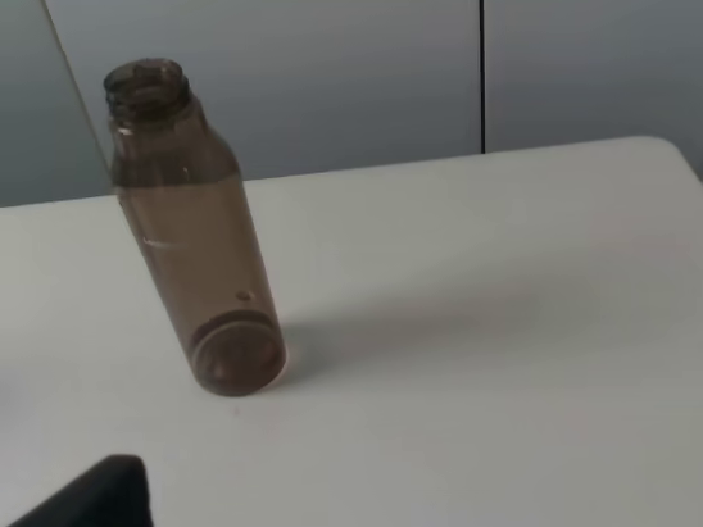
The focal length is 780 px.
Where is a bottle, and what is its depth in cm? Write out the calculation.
Pixel: (175, 173)
Edge pixels: (140, 247), (246, 205)
Size in the image = sqrt((246 - 140)**2 + (247 - 205)**2) = 114 px
Physical size ~ 6.0 cm
Depth = focal length * physical size / size in the image = 780 * 6.0 / 114 = 41.1 cm
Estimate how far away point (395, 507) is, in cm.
44.0
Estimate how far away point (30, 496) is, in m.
0.46
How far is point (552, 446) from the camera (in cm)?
46.7
